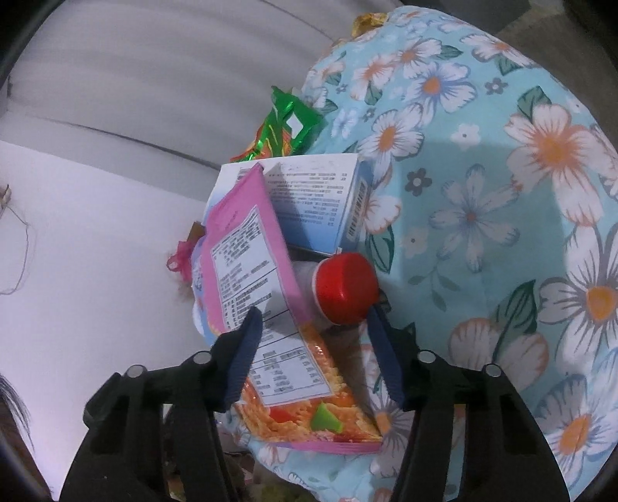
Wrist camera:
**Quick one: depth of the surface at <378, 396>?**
Roughly 119 millimeters.

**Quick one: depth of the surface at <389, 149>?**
Roughly 161 millimeters.

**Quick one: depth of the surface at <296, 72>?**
Roughly 814 millimeters.

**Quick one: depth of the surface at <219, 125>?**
Roughly 1079 millimeters.

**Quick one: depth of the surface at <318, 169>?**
Roughly 160 millimeters.

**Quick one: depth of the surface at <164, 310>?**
Roughly 1250 millimeters.

